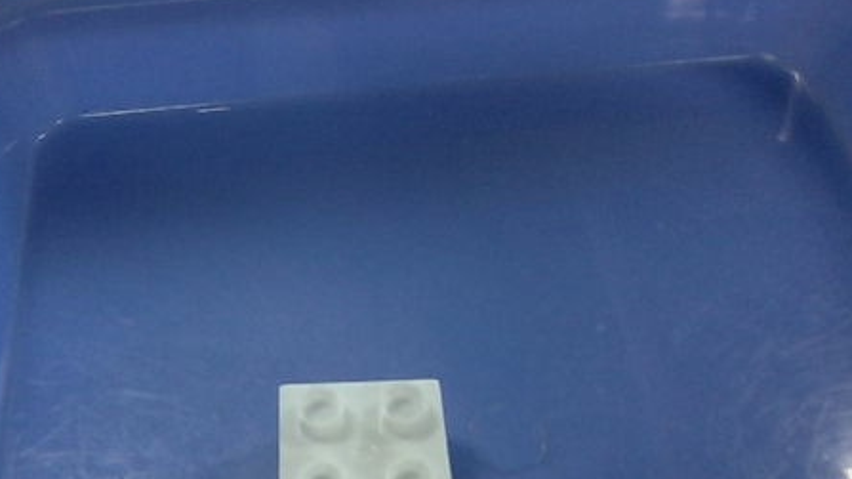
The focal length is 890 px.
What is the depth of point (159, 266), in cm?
22.3
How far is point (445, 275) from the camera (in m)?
0.217
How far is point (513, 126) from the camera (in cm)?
24.7
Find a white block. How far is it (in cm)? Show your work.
Pixel: (365, 466)
Endpoints: (278, 460), (446, 455)
Size in pixels = sqrt((446 - 278)^2 + (460 - 455)^2) = 168 px
Physical size: about 3.2 cm
Distance = focal length * physical size / size in pixels = 890 * 3.2 / 168 = 17.0 cm
